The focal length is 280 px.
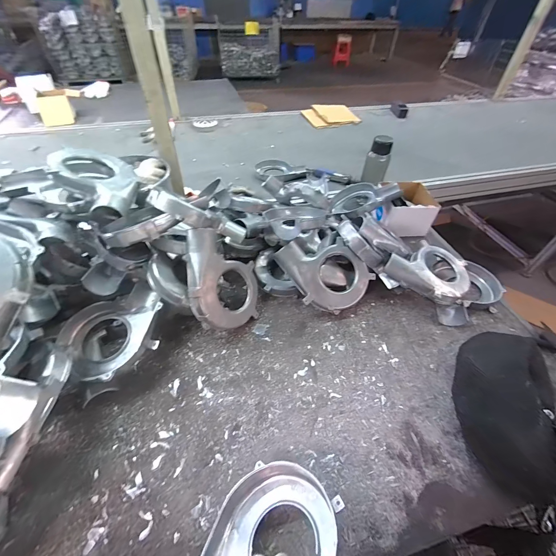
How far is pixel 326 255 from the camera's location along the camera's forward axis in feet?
1.946

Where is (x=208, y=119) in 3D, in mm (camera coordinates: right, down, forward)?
(-321, -725, 1295)

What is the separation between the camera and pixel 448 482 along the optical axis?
416 millimetres

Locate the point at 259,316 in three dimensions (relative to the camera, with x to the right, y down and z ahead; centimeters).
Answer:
(-3.9, 8.2, 60.4)

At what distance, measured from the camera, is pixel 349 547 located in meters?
0.364

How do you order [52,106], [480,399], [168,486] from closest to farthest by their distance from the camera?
[168,486] < [480,399] < [52,106]

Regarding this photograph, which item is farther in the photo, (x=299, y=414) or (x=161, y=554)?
(x=299, y=414)

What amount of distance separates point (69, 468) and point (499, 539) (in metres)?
0.698

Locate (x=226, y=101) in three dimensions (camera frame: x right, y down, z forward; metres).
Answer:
(-0.299, -1.024, 1.641)

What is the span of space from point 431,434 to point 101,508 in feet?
1.631

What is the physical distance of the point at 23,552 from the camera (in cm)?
34.7

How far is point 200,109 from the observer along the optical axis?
1.610 m

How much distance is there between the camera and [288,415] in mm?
474

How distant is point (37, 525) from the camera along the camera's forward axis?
364 millimetres

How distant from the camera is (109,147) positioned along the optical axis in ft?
3.771

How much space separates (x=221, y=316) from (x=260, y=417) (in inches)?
7.38

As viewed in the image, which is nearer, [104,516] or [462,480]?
[104,516]

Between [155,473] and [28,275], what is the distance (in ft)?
1.098

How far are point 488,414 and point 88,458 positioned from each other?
2.003ft

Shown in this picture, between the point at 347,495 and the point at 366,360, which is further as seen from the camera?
the point at 366,360

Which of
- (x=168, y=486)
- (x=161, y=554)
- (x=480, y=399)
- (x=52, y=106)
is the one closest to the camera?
(x=161, y=554)

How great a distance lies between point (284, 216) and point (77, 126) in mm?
1208

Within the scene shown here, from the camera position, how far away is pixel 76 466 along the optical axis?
0.410 meters
